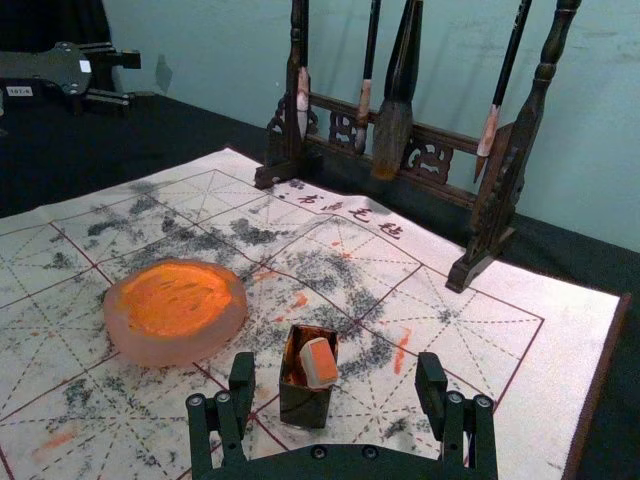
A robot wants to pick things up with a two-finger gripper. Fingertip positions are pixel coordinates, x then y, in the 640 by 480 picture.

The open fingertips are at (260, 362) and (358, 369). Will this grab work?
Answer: Yes

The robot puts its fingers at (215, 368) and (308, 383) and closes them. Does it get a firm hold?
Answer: No

